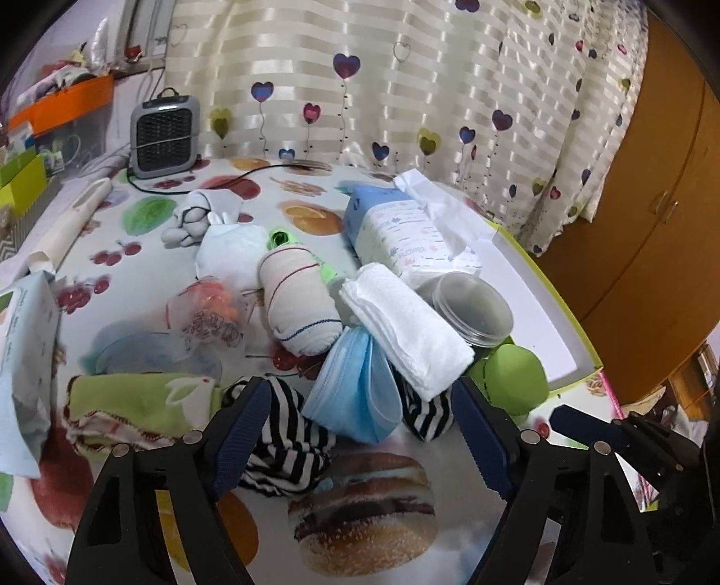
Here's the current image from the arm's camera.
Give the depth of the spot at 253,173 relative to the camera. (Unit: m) approximately 0.387 m
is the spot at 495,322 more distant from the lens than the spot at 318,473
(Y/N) Y
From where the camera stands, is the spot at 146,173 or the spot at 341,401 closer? the spot at 341,401
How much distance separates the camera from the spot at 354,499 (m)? approximately 0.138 m
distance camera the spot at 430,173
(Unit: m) approximately 0.679 m
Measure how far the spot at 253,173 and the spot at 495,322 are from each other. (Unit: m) approximately 0.404 m
